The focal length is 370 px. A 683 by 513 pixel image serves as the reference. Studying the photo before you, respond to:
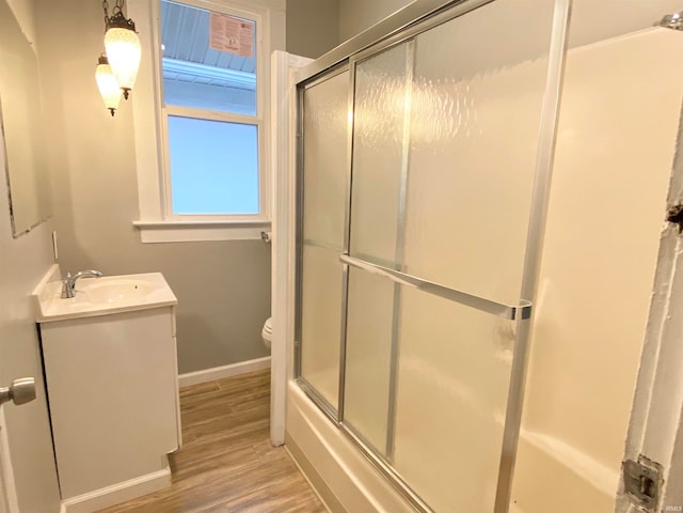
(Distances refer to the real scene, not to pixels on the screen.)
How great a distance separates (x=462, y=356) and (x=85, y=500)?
1644 millimetres

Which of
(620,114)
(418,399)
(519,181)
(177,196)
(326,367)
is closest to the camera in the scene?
(620,114)

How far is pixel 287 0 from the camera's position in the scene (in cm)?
240

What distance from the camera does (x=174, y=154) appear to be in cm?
230

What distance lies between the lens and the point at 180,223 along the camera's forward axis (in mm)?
2316

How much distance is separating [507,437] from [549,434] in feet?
0.56

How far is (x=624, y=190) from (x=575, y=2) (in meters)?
0.53

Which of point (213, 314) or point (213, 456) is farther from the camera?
point (213, 314)

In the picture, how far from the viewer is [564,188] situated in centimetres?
103

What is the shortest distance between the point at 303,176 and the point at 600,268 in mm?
1286

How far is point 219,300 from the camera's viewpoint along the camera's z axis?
99.7 inches

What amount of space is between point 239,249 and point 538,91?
2.00 metres

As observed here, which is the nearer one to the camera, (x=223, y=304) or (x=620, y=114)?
(x=620, y=114)

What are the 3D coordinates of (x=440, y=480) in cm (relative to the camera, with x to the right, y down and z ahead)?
(35, 78, 131)

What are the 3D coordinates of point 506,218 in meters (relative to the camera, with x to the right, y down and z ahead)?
(0.49, -0.11, 1.12)

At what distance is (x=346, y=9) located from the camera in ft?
8.21

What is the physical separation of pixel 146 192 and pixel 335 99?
50.2 inches

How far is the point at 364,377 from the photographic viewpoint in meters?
1.65

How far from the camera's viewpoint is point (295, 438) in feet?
6.23

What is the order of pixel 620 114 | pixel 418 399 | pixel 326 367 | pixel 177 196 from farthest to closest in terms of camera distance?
1. pixel 177 196
2. pixel 326 367
3. pixel 418 399
4. pixel 620 114

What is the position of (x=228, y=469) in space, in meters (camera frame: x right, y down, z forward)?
(-0.55, 1.03, 1.81)

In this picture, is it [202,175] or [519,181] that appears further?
[202,175]

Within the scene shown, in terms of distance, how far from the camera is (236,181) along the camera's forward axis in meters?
2.54
